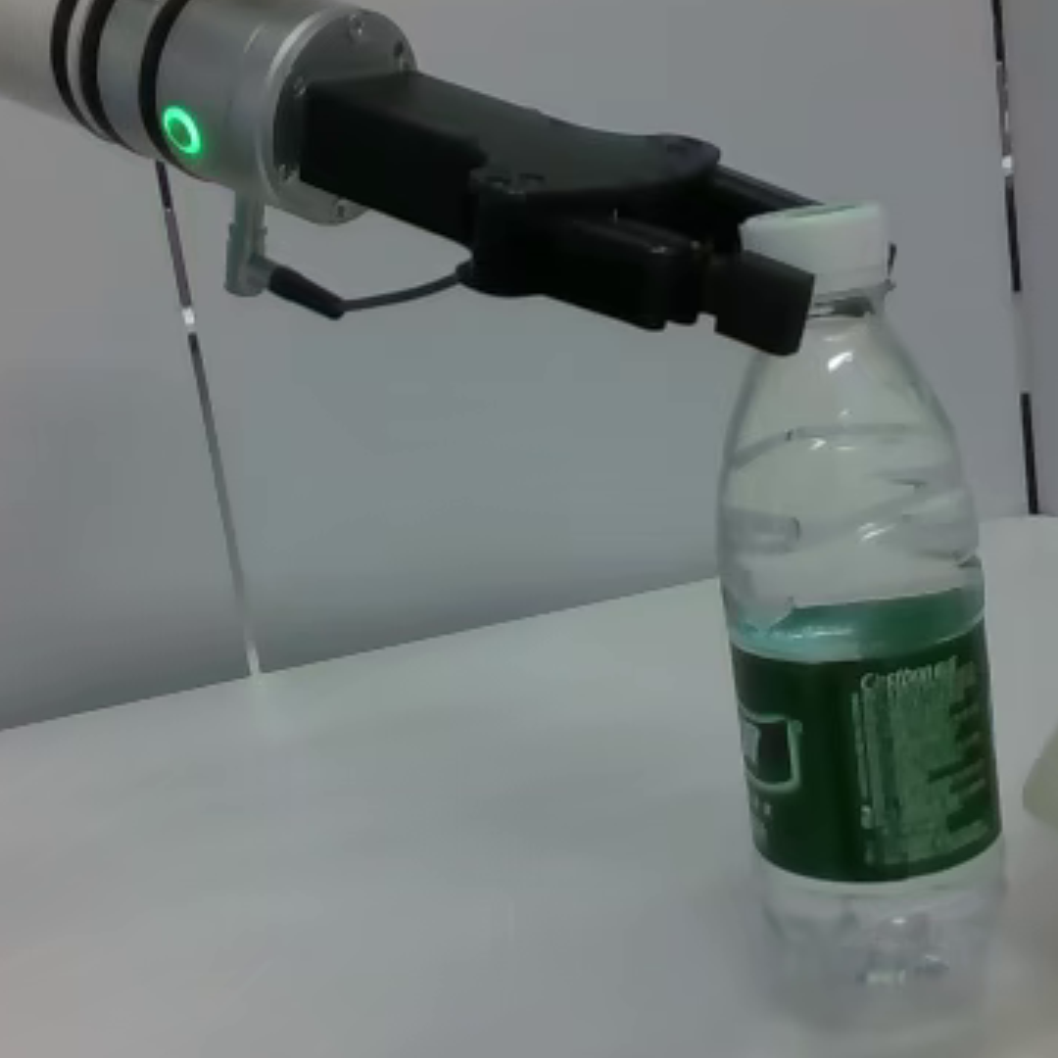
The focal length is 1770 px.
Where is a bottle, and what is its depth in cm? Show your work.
Position in the image: (844, 506)
Edge pixels: (814, 206), (896, 1025)
Size in the image = √((896 − 814)² + (1025 − 206)²) = 823 px
Real size ≈ 20.2 cm
Distance from the camera = focal length × real size / size in the image = 1770 × 20.2 / 823 = 43.4 cm
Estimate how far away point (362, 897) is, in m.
0.559
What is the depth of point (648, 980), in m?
0.482
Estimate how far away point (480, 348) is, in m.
0.840
